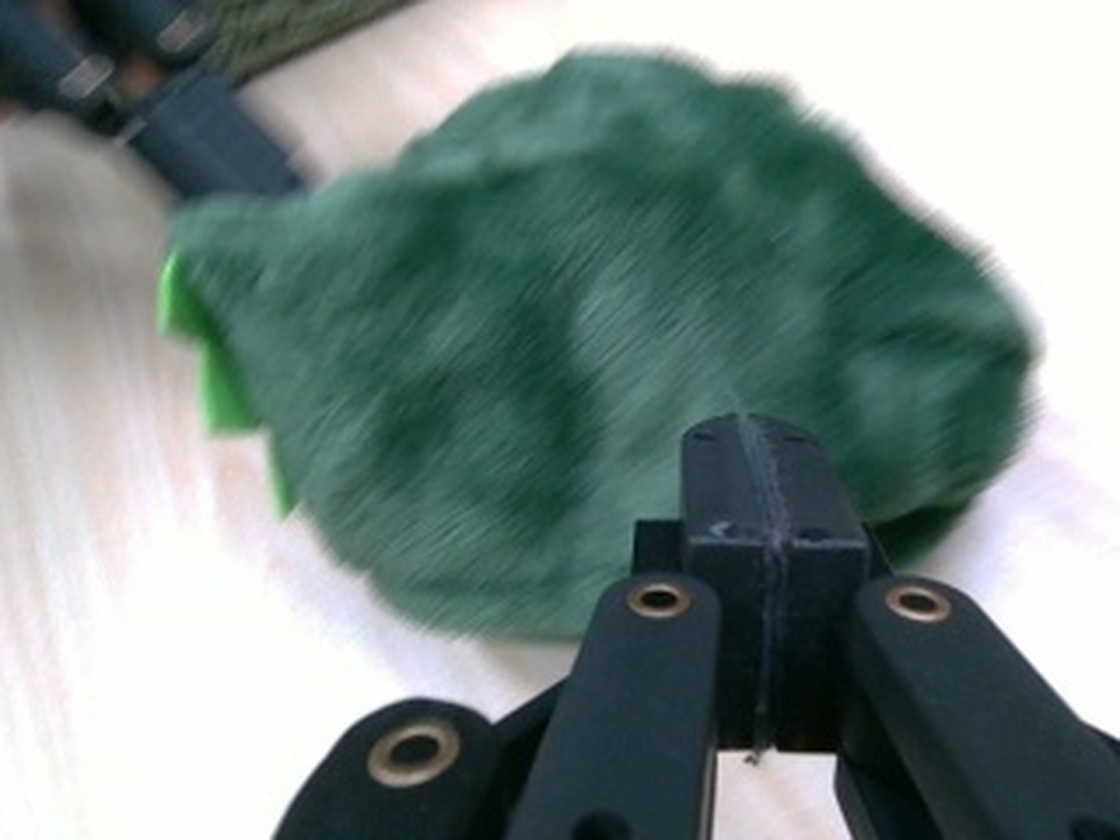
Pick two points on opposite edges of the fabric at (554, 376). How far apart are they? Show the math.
Physical span ≈ 12.3 cm
Endpoints: (288, 482), (932, 227)
Span in pixels = sqrt((932 - 288)^2 + (482 - 227)^2) = 693 px
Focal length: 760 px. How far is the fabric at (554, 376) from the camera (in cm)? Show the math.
Distance from the camera = focal length * physical span / span in pixels = 760 * 12.3 / 693 = 13.5 cm
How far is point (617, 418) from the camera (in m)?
0.132
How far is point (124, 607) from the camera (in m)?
0.178
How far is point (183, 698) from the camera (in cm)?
16.3
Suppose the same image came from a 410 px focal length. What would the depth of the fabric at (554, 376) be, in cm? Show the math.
Distance from the camera = focal length * physical span / span in pixels = 410 * 12.3 / 693 = 7.3 cm
